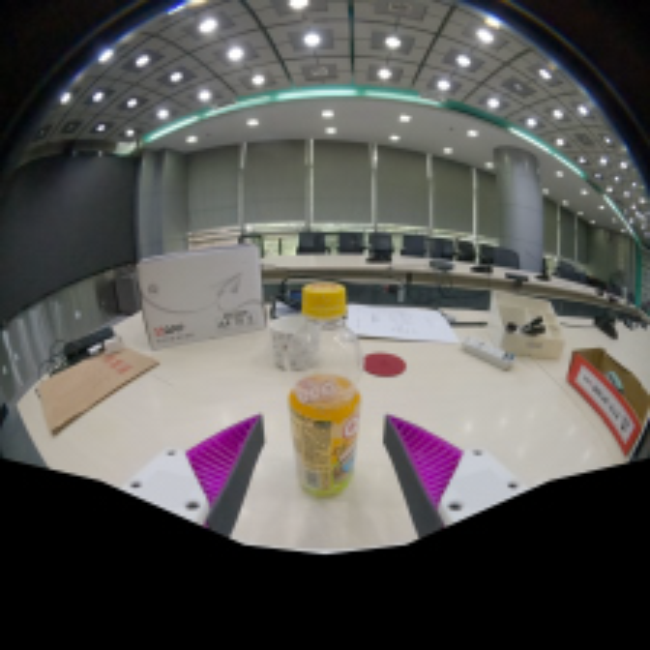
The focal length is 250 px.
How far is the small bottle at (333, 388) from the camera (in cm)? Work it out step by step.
Real size ≈ 4.5 cm
Edge pixels: (294, 387), (355, 390)
Size in pixels = √((355 − 294)² + (390 − 387)²) = 61 px
Distance from the camera = focal length × real size ÷ size in pixels = 250 × 4.5 ÷ 61 = 18.4 cm
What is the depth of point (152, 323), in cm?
51.0
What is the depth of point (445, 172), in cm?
464.8
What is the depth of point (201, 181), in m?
4.282
